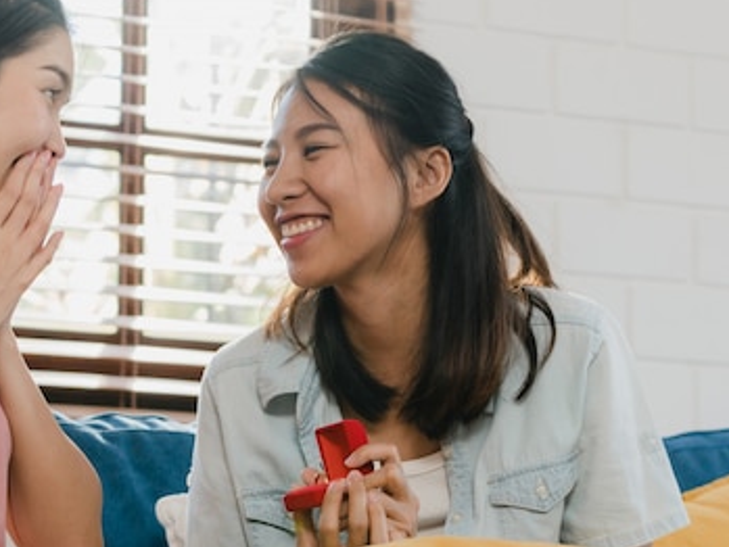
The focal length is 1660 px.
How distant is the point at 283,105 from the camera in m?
1.91

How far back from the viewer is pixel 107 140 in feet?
8.29

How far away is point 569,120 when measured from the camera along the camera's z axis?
2.82 meters

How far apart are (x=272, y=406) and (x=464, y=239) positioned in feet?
0.96

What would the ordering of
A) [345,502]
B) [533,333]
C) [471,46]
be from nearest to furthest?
[345,502], [533,333], [471,46]

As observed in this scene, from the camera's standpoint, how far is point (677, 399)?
2837 mm

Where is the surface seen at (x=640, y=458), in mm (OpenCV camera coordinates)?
(300, 201, 1831)

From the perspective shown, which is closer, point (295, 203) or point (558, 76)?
point (295, 203)

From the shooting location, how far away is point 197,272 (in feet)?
8.48

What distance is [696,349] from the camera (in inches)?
113

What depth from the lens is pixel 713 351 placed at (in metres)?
2.88

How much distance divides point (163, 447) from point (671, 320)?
3.68 feet

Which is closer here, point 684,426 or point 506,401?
point 506,401

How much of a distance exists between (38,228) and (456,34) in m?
1.46

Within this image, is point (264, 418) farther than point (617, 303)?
No

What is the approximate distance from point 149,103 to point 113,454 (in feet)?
2.64

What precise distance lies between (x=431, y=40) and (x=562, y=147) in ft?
0.95

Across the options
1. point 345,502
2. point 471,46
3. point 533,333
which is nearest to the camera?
point 345,502

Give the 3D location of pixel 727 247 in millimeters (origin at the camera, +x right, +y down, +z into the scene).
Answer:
(628, -45, 2914)

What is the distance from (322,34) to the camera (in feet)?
8.94

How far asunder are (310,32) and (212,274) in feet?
1.44

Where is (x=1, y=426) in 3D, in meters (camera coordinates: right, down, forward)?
(-0.32, 0.13, 1.44)

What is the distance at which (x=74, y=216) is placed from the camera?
2541 millimetres
